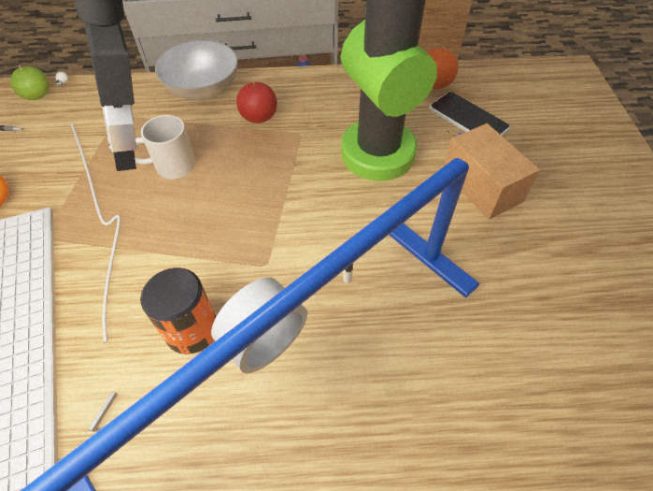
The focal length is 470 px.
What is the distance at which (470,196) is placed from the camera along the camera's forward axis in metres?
0.790

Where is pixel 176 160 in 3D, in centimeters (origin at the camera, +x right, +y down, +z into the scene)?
(-25.4, -14.4, 79.6)

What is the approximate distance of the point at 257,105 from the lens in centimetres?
85.5

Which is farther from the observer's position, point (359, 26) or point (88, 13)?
point (359, 26)

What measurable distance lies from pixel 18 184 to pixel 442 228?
72.1cm

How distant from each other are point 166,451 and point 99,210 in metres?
0.410

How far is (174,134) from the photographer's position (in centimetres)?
83.0

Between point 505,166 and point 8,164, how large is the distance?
0.859 m

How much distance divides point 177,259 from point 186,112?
0.347 metres

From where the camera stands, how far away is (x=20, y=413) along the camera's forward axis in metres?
0.586

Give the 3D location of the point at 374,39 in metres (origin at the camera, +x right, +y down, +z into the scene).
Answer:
(0.065, -0.282, 0.641)

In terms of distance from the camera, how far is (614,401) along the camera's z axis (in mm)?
606

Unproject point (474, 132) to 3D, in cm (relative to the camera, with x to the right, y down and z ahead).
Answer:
(24.5, -18.7, 77.7)

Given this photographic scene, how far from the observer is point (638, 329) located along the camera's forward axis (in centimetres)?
66.1

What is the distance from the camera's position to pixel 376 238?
1.627 ft

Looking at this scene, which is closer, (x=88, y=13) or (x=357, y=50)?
(x=88, y=13)

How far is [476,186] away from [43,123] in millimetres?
816

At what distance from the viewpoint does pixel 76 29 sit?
93.01 inches

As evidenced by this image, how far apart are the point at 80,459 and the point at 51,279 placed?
0.410m

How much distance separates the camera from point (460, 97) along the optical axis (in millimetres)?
938
